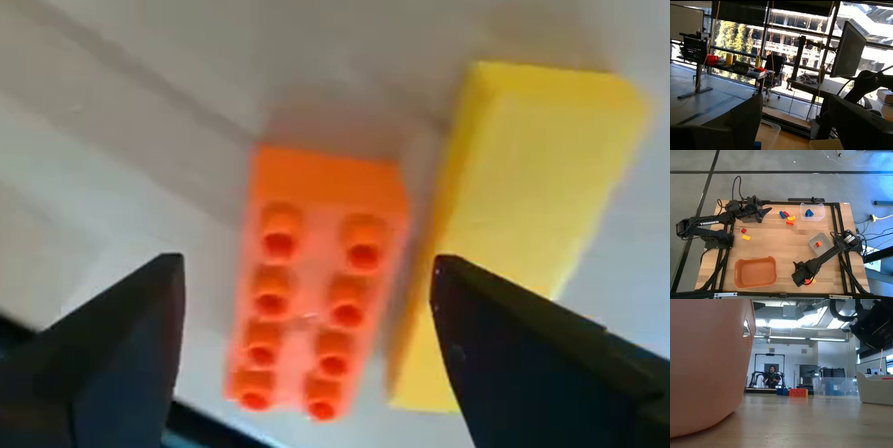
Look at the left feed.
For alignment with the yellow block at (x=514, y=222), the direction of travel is right.
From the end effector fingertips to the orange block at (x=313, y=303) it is 0.01 meters.
